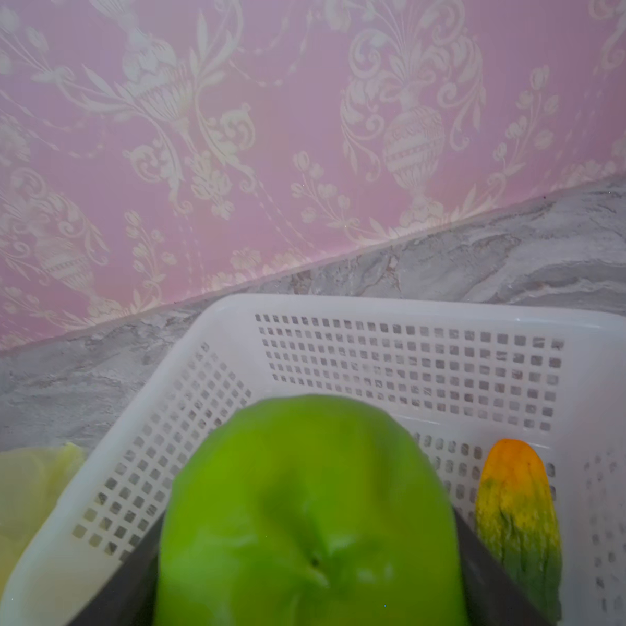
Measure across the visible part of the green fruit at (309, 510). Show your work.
Actual span ≈ 6.0 cm
Endpoints: (167, 510), (451, 510)
Apparent span = 451 - 167 = 284 px
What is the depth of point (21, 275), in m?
0.580
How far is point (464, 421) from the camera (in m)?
0.290
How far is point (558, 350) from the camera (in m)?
0.229
